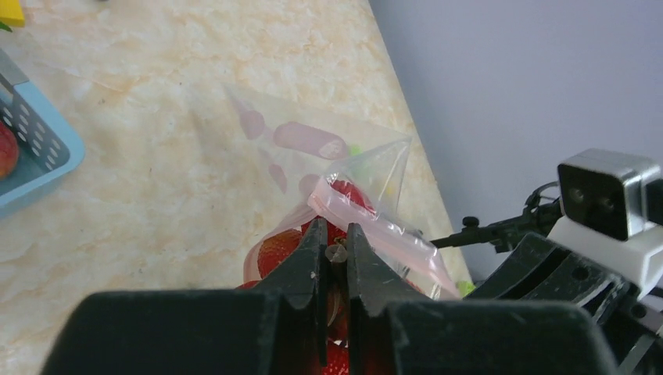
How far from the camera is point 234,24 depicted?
0.473 meters

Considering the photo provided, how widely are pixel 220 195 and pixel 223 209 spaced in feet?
0.055

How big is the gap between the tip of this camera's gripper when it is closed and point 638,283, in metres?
0.155

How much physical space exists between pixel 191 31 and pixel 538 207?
0.505m

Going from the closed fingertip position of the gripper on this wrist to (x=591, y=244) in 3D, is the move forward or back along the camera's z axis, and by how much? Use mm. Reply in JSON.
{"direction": "forward", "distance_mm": 41}

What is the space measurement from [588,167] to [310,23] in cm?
52.2

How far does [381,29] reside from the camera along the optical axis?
2.611 ft

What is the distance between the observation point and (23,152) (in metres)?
0.280

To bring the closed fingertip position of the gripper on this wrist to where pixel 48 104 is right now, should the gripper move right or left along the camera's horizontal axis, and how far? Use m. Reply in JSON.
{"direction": "left", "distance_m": 0.204}

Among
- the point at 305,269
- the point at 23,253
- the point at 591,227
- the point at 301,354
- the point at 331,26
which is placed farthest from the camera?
the point at 331,26

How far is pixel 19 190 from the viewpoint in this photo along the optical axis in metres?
0.215

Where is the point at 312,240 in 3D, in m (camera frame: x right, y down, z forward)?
(-0.008, 0.018, 0.116)

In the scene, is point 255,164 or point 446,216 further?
point 446,216

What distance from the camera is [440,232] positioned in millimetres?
675

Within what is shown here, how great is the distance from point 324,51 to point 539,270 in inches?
20.14

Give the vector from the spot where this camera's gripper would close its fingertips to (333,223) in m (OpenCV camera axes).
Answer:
(-0.002, -0.004, 0.002)

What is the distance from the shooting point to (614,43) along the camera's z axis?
1.711 feet

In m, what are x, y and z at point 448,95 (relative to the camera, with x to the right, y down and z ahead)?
(0.239, -0.197, 0.722)

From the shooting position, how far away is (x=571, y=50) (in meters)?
0.559

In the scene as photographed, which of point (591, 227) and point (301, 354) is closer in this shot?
point (301, 354)

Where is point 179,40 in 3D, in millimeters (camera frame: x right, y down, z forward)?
(-193, -181, 411)

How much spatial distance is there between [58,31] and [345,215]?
1.205 ft

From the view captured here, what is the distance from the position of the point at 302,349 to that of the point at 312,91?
0.514 m

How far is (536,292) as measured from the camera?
0.174m

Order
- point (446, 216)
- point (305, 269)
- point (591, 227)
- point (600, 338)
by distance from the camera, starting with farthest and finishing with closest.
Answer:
point (446, 216) > point (591, 227) > point (305, 269) > point (600, 338)

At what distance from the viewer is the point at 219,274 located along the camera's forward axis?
1.202 ft

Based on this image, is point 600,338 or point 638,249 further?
point 638,249
